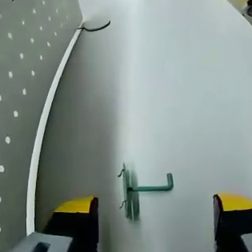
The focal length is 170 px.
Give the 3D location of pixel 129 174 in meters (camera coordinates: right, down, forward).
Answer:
(0.002, 0.043, 0.146)

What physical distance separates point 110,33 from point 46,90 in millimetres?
148

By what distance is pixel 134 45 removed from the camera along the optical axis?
0.229 meters

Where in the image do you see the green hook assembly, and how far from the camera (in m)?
(135, 191), 0.136 m

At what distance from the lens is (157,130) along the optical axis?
0.161 meters

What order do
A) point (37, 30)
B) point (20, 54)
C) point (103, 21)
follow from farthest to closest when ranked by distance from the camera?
point (103, 21) → point (37, 30) → point (20, 54)

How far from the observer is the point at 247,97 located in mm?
162

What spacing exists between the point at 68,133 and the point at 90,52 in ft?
0.436

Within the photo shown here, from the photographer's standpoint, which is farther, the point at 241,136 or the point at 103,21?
the point at 103,21

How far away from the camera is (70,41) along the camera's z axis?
0.247 m

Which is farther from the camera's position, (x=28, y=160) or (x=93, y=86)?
(x=93, y=86)

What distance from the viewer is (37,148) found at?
16.7cm

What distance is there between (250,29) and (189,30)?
151mm

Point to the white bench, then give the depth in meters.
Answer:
(216, 84), 0.177 meters

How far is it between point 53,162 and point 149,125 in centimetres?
10.7

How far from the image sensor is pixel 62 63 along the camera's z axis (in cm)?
22.7

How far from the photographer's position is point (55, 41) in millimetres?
199

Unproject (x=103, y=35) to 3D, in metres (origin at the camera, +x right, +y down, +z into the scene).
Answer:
(-0.043, -0.151, 0.256)
